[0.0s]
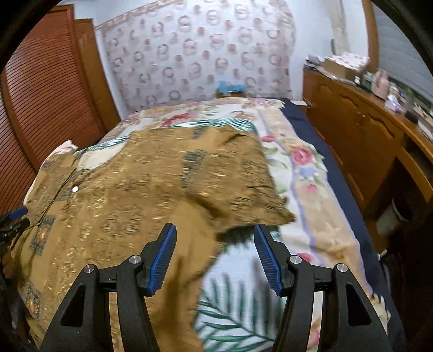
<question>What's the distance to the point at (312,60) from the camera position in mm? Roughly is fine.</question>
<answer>Maybe 1195 millimetres.</answer>
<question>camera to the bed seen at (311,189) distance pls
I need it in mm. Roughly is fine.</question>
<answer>Roughly 597 millimetres from the viewpoint.</answer>
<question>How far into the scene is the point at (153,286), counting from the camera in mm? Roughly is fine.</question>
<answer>Its depth is about 63 millimetres.</answer>
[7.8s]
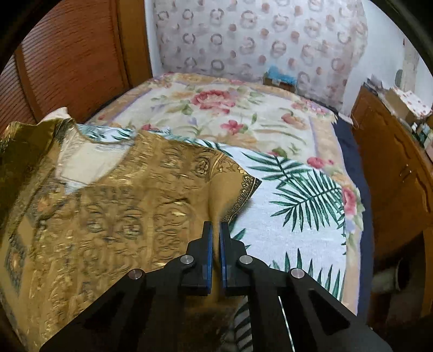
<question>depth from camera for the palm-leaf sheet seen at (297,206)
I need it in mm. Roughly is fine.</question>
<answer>Close to 207 millimetres.</answer>
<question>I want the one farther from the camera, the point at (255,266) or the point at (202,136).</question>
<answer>It's the point at (202,136).</answer>
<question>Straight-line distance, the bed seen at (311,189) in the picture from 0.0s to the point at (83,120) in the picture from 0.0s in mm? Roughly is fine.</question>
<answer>Roughly 1469 millimetres in a straight line.</answer>
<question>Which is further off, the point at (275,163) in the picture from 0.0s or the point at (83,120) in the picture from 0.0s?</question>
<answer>The more distant is the point at (83,120) in the picture from 0.0s.</answer>
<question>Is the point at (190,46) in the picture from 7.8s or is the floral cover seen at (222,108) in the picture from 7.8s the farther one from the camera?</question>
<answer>It's the point at (190,46) in the picture from 7.8s.</answer>
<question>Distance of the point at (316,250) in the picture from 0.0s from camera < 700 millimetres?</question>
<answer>yep</answer>
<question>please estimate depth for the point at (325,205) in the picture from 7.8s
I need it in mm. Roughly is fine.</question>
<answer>I'd estimate 208 millimetres.</answer>
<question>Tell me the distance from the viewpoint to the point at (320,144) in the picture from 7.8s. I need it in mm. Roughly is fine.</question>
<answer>Maybe 709 millimetres.</answer>
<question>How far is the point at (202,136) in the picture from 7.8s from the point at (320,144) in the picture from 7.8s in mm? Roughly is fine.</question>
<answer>571 millimetres</answer>
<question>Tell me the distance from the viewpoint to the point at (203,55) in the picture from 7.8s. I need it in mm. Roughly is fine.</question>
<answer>About 1393 millimetres.</answer>
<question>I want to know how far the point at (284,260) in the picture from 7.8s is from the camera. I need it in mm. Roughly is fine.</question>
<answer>It's roughly 166 millimetres from the lens.</answer>
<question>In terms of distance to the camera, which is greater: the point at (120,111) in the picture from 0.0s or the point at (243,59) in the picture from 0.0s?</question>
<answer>the point at (120,111) in the picture from 0.0s</answer>
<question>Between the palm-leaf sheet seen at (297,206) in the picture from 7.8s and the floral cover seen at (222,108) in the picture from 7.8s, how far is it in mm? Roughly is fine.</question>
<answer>approx 763 millimetres</answer>
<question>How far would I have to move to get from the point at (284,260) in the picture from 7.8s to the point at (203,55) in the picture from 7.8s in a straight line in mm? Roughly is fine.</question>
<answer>I get 1899 millimetres.</answer>
